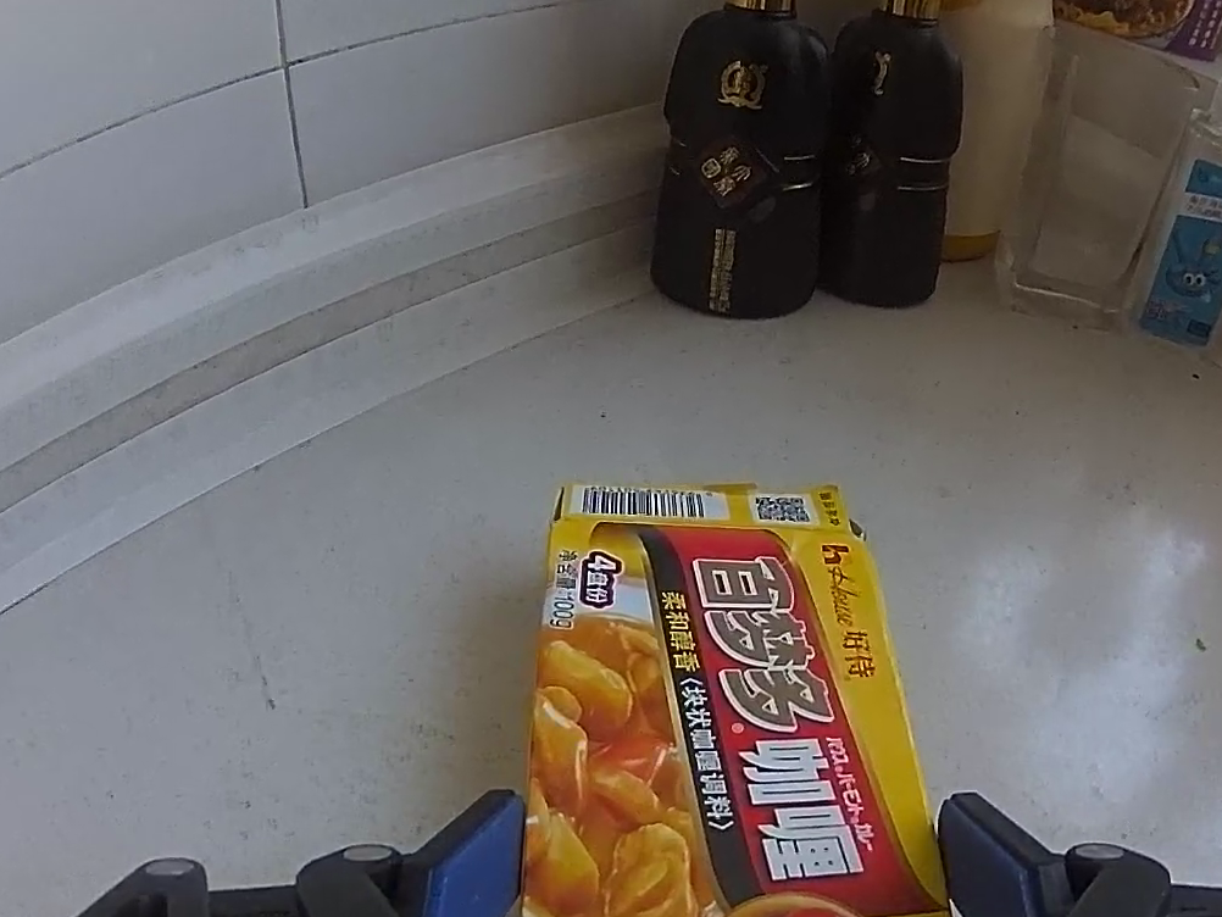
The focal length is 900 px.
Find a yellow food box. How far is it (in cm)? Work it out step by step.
Position in the image: (729, 840)
Edges: (529, 785), (921, 780)
Size in the image = sqrt((921 - 529)^2 + (785 - 780)^2) = 392 px
Actual size: about 7.4 cm
Distance = focal length * actual size / size in the image = 900 * 7.4 / 392 = 17.0 cm
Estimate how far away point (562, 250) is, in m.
0.31
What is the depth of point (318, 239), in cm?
24.1
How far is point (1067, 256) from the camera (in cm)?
33.6
